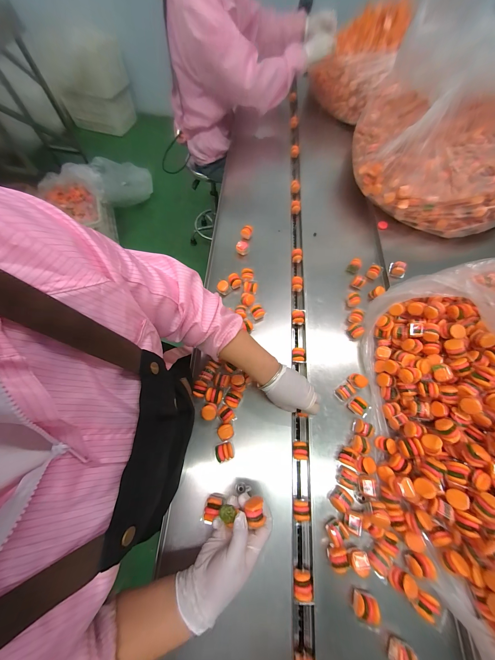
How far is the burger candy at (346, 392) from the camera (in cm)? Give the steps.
Opposite edges: (338, 398), (351, 384)
Real size ≈ 4.2 cm
Size in the image = sqrt((351 - 338)^2 + (398 - 384)^2) = 19 px
Focal length ≈ 230 px
Depth = focal length * real size / size in the image = 230 * 4.2 / 19 = 50.8 cm
